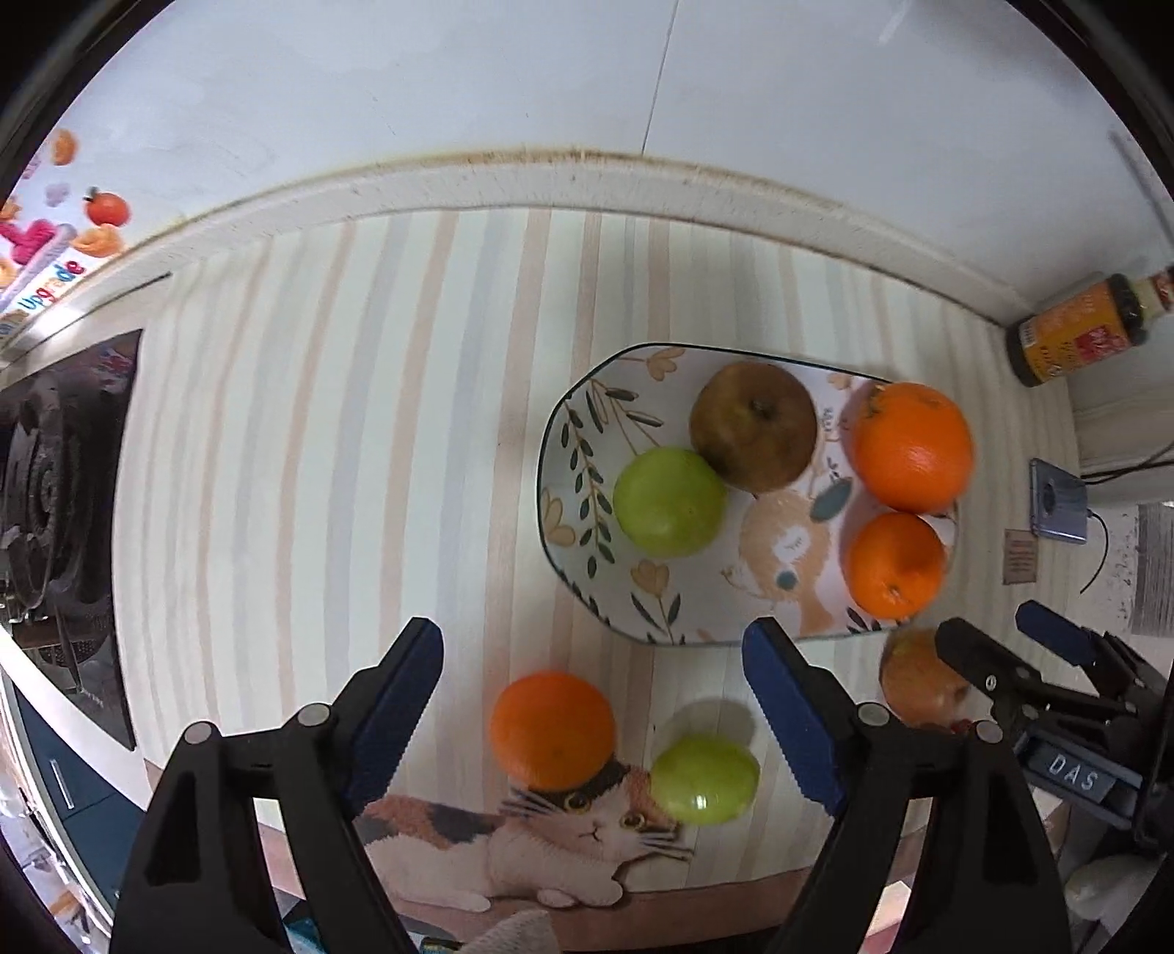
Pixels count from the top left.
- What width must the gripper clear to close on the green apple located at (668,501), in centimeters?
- 5.0 cm.
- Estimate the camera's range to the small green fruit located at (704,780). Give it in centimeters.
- 19.0 cm.
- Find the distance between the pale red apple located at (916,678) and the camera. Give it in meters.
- 0.205 m.
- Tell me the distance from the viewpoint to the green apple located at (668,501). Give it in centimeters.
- 18.6 cm.
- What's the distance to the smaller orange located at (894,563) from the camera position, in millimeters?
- 193 mm.
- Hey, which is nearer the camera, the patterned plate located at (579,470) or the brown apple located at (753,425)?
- The brown apple.
